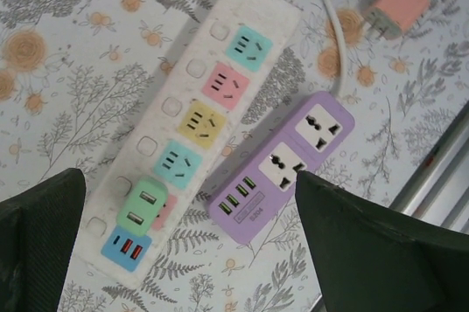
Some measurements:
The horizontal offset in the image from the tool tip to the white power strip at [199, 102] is 1 cm right.
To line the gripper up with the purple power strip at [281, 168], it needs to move 8 cm right.
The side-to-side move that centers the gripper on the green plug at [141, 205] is 4 cm left.
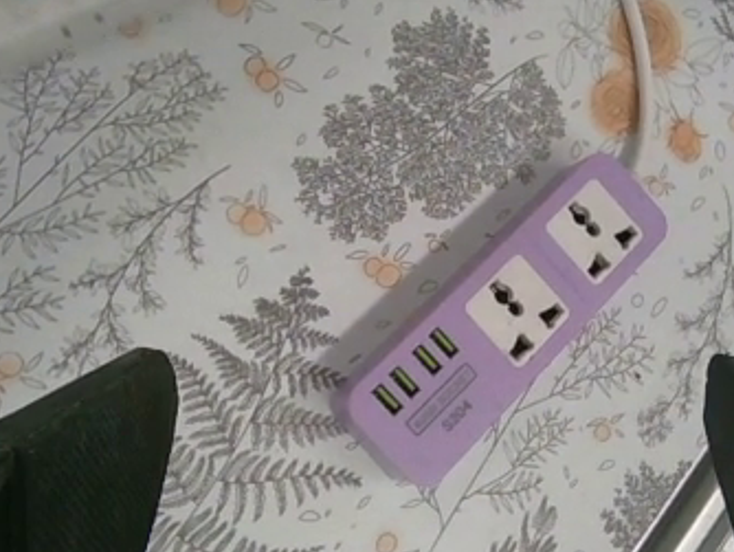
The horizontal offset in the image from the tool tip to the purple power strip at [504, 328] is 3 cm right.
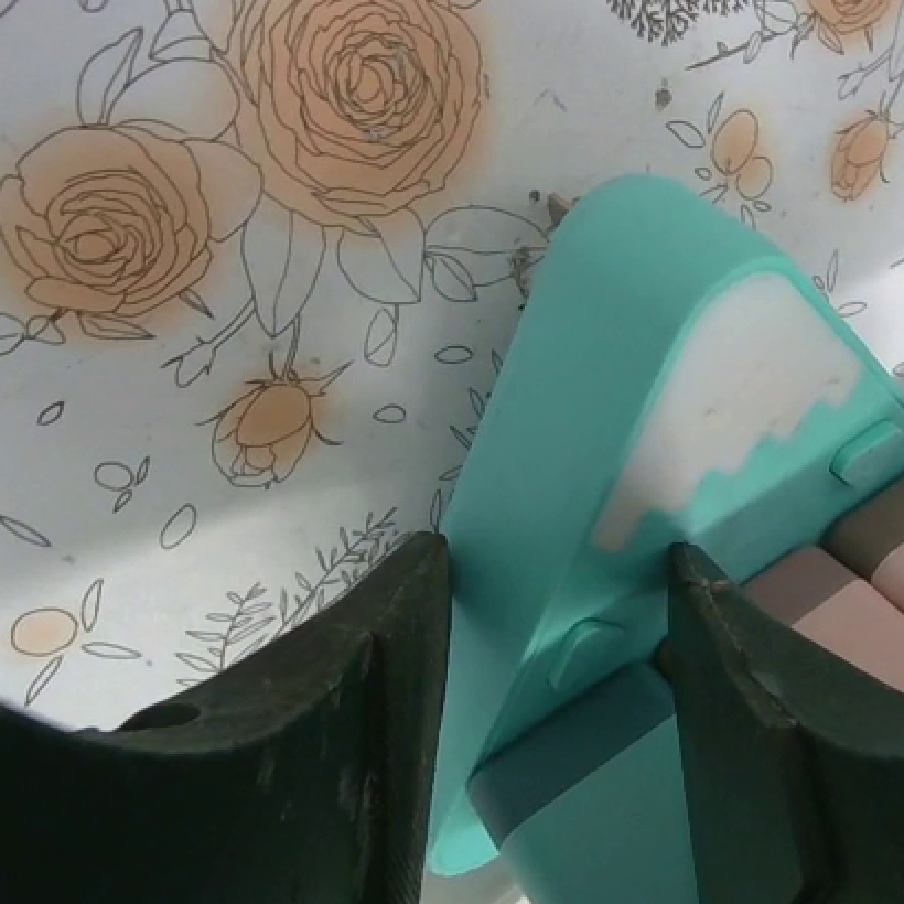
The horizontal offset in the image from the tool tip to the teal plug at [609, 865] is 1 cm right.
